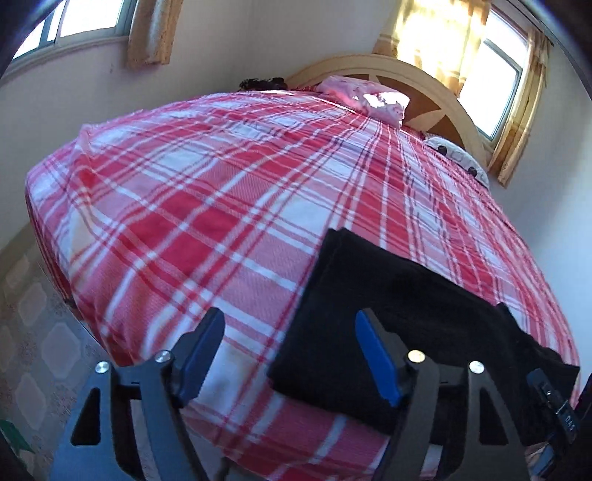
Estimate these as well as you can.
Query: Which is nearest the camera out of the pink pillow @ (365,98) and the surface at (392,279)? Use a full sentence.
Result: When the pink pillow @ (365,98) and the surface at (392,279) are compared by distance to the camera, the closer is the surface at (392,279).
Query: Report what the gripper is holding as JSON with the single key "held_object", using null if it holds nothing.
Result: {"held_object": null}
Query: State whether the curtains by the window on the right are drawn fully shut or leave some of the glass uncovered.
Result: They leave some of the glass uncovered.
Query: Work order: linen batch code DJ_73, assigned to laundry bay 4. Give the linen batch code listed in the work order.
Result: The linen batch code is DJ_73.
Query: What's the depth of the spot @ (400,310) in this frame (millimeters)? Use a full sentence.
Result: From the lens, the spot @ (400,310) is about 145 mm away.
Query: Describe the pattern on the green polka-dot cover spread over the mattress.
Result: The cover isn't green with polka dots; it is a red and white plaid.
